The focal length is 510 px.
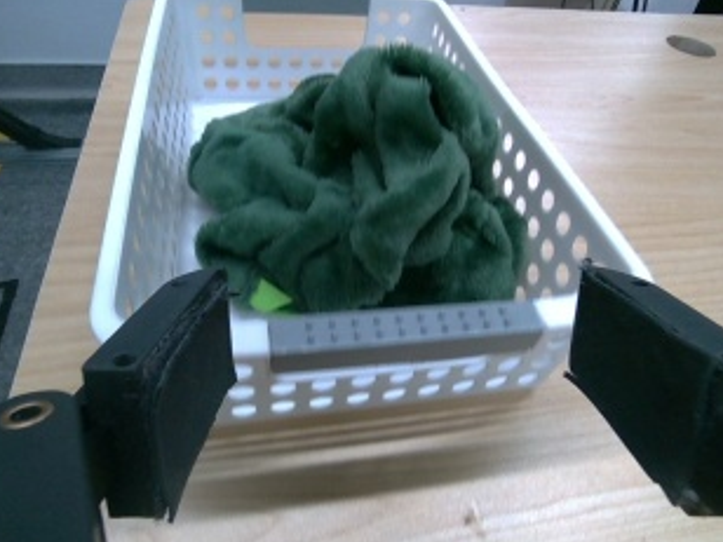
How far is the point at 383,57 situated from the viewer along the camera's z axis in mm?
194

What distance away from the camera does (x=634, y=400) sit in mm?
83

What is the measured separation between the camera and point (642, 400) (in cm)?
8.2

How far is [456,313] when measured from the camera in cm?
14.9

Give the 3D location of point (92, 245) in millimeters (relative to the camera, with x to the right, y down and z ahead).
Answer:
(-135, -13, 251)

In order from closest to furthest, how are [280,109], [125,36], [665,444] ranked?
[665,444] < [280,109] < [125,36]

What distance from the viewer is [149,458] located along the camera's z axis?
0.066 metres

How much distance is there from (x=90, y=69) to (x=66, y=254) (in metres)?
1.421

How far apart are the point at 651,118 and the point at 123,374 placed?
0.451 m

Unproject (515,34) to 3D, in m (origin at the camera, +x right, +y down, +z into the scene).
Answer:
(0.149, -0.230, 0.495)

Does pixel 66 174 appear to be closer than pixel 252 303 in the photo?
No

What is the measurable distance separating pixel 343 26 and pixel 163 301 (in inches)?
17.41

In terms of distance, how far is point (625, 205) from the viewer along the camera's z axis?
32.4 cm

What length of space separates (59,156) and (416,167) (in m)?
1.310

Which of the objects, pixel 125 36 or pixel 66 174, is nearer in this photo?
pixel 125 36

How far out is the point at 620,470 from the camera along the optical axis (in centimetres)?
20.3

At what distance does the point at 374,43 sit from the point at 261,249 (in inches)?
7.61

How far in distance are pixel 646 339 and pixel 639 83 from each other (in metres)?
0.454

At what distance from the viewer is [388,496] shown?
0.186 meters

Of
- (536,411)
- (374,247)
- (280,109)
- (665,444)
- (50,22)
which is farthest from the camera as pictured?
(50,22)

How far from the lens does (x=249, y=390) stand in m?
0.173

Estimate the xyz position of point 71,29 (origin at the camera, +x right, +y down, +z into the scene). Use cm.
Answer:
(-76.9, -64.1, 132.2)

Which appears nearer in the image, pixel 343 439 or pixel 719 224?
pixel 343 439
